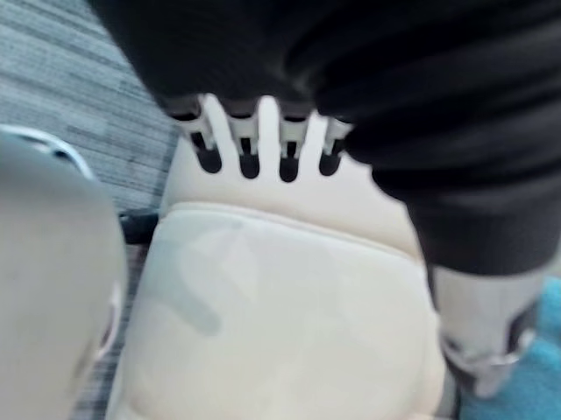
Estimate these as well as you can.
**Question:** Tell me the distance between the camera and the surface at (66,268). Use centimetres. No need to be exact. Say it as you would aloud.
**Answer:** fifteen centimetres

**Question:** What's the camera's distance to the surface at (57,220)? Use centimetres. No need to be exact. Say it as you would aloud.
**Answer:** fifteen centimetres

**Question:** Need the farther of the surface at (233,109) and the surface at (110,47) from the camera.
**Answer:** the surface at (110,47)

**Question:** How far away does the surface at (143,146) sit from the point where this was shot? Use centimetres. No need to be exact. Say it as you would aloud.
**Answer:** fifty-eight centimetres

